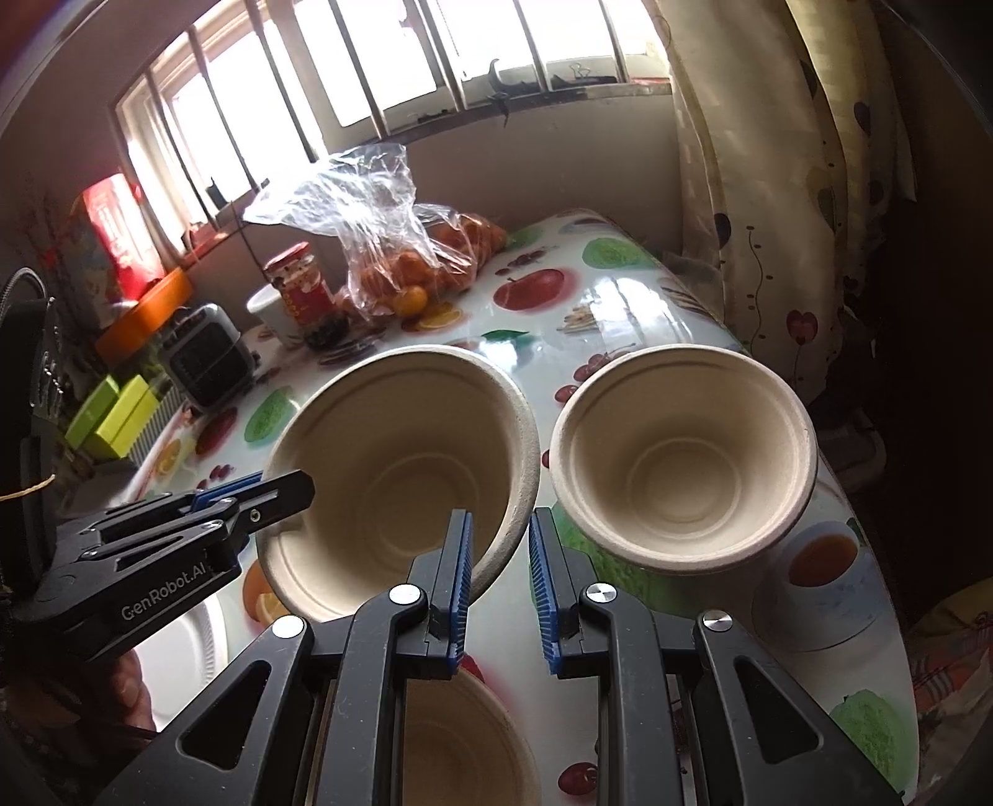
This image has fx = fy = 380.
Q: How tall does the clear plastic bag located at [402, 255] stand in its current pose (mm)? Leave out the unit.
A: 215
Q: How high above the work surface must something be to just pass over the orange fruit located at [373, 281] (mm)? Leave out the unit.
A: 72
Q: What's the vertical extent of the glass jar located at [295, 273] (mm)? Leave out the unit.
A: 139
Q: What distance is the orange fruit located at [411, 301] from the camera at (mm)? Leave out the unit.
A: 415
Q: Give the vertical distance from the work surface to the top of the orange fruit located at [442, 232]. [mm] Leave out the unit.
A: 76
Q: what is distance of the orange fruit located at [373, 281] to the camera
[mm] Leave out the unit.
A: 418
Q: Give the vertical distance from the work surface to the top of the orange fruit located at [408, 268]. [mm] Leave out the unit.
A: 71
